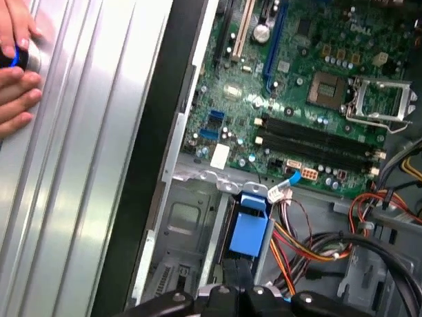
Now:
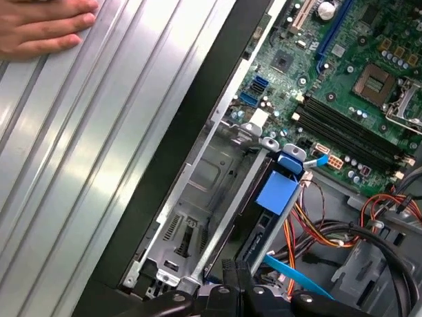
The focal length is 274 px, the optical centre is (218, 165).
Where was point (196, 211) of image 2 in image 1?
[187, 256]
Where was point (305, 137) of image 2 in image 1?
[274, 158]
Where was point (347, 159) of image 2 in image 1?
[320, 168]
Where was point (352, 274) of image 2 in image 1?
[356, 283]
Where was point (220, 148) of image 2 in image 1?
[194, 188]
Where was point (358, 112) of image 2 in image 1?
[319, 120]
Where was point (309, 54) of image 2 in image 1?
[257, 76]
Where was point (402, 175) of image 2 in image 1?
[377, 170]
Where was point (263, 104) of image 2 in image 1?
[224, 136]
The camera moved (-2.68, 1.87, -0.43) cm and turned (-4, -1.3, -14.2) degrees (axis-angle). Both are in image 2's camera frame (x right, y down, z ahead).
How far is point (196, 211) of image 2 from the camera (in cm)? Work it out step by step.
Same point in image 1: (187, 256)
Lens distortion: small
Corrected for the turn = (187, 256) rotated by (4, 1.3, 14.2) degrees = (175, 226)
Disparity in x = 175 − 196 = -21 px
Pixels from centre = 175 − 218 = -43 px
Depth = (focal length × move right − pixels from centre × move ahead) ÷ disparity = (274 × (-2.68) − (-43) × (-0.43)) ÷ (-21) = (-734.32 − 18.49) ÷ (-21) = -752.81 ÷ (-21) = 35.8 cm
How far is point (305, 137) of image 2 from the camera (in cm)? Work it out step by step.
Same point in image 1: (274, 158)
Lens distortion: small
Corrected for the turn = (274, 158) rotated by (4, 1.3, 14.2) degrees = (283, 154)
Disparity in x = 283 − 305 = -22 px
Pixels from centre = 283 − 218 = 65 px
Depth = (focal length × move right − pixels from centre × move ahead) ÷ disparity = (274 × (-2.68) − 65 × (-0.43)) ÷ (-22) = (-734.32 − (-27.95)) ÷ (-22) = -706.37 ÷ (-22) = 32.1 cm
